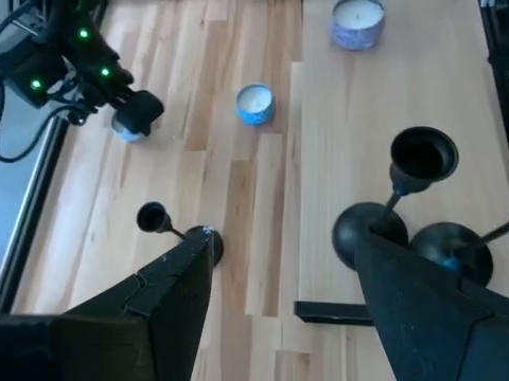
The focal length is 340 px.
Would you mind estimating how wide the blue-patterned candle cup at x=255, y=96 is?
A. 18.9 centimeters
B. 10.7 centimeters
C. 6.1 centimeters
C.

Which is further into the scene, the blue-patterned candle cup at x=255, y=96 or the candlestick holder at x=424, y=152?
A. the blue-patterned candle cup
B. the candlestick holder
A.

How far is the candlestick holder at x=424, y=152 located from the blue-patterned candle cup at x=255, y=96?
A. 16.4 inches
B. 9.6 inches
A.

